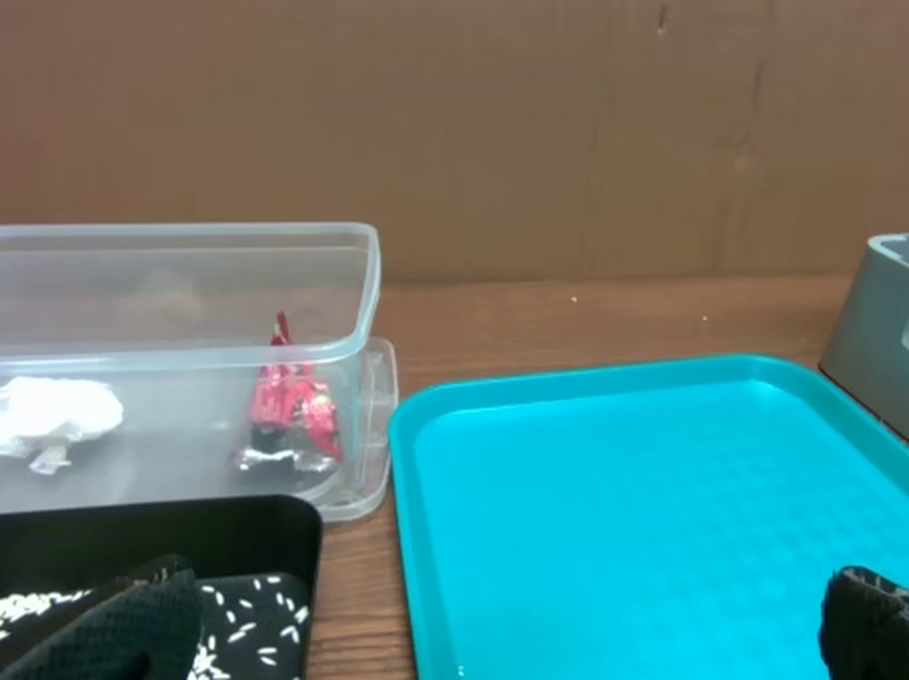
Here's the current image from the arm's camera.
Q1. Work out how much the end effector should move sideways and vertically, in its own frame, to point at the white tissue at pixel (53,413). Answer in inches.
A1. Shift 8.0in to the left and 2.9in down.

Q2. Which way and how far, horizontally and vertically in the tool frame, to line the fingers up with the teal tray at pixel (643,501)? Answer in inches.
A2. It's 2.8in to the right and 6.1in down.

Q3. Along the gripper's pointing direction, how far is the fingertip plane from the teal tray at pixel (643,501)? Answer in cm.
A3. 21.9cm forward.

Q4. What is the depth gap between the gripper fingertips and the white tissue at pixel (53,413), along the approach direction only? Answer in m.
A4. Around 0.173m forward.

